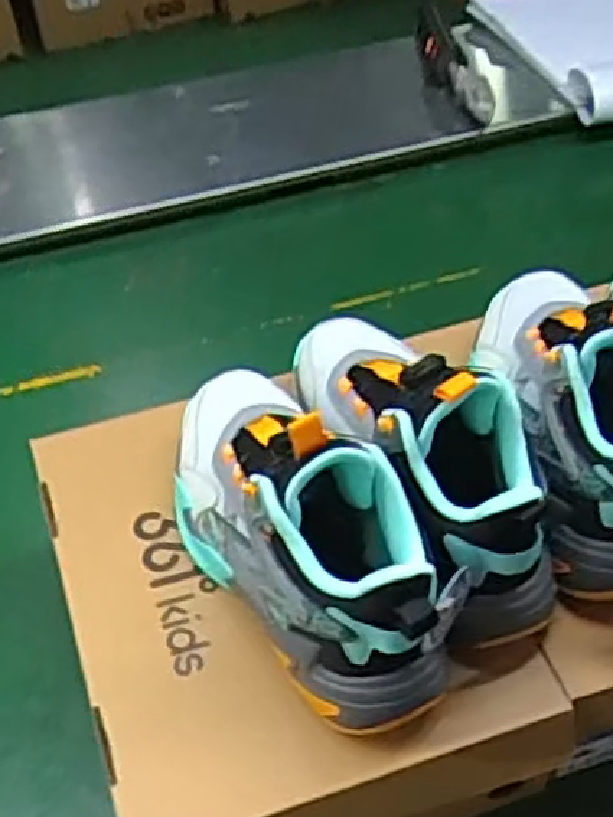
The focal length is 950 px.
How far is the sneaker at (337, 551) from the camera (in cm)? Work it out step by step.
Edges: (192, 396), (441, 696)
Real span parallel to the image plane ≈ 21.5 cm
Apparent span = √((441 - 192)² + (696 - 396)²) = 390 px
Distance from the camera = focal length × real span / apparent span = 950 × 21.5 / 390 = 52.4 cm
